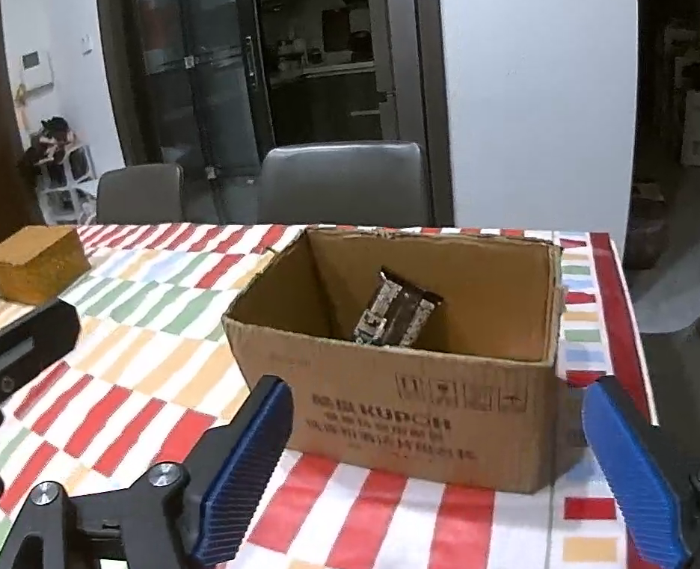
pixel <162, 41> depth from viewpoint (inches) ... 67.5
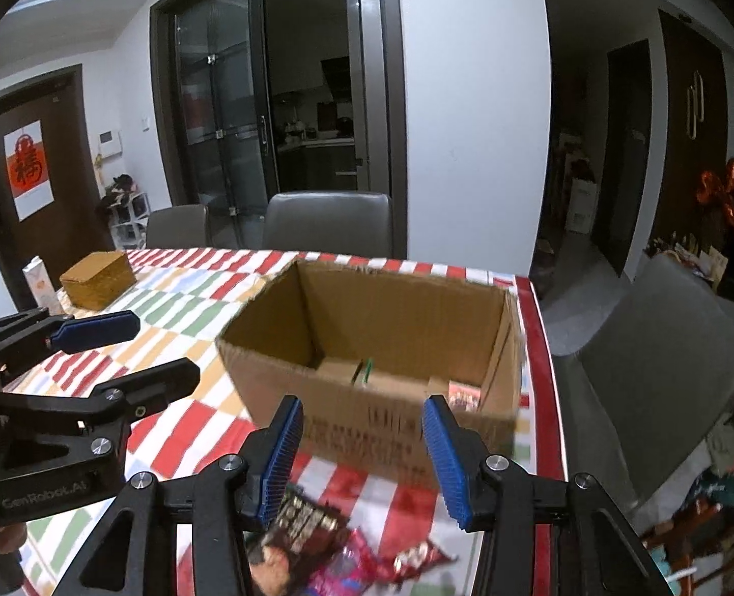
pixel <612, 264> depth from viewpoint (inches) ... 87.0
